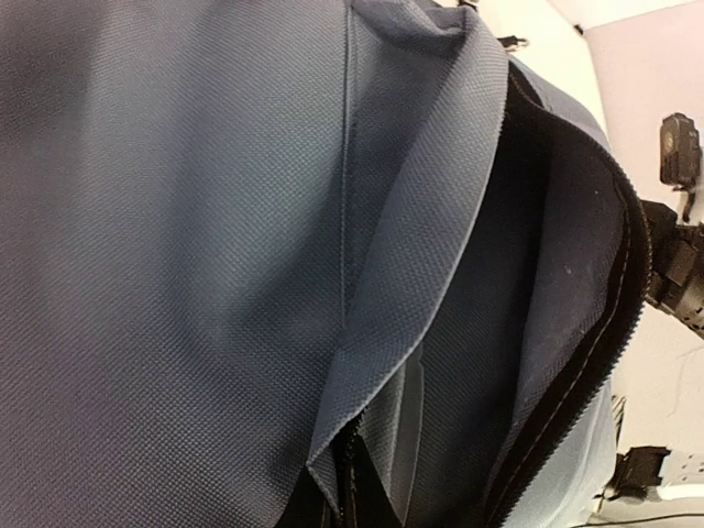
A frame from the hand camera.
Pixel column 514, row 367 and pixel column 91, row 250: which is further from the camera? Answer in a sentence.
Checking pixel column 514, row 367 against pixel column 91, row 250, the farther from the camera turns out to be pixel column 514, row 367.
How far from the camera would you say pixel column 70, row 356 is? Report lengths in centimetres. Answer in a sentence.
Pixel column 70, row 356 lies at roughly 8.8 centimeters from the camera.
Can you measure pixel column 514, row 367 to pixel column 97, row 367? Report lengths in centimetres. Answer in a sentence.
Measured in 3D, the distance from pixel column 514, row 367 to pixel column 97, row 367 is 14.1 centimeters.
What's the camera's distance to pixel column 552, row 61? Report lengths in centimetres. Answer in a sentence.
The picture puts pixel column 552, row 61 at a depth of 41.9 centimeters.
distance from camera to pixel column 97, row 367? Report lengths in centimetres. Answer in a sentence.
Pixel column 97, row 367 sits 9.0 centimeters from the camera.
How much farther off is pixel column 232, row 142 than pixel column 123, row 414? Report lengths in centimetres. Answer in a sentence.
The depth offset of pixel column 232, row 142 relative to pixel column 123, row 414 is 2.8 centimeters.
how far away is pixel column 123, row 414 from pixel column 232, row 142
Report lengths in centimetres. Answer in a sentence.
distance from pixel column 232, row 142 to pixel column 123, row 414 is roughly 9.0 centimeters
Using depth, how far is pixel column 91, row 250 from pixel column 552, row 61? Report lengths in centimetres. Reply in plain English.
Straight-line distance, pixel column 91, row 250 to pixel column 552, row 61: 56.1 centimeters.
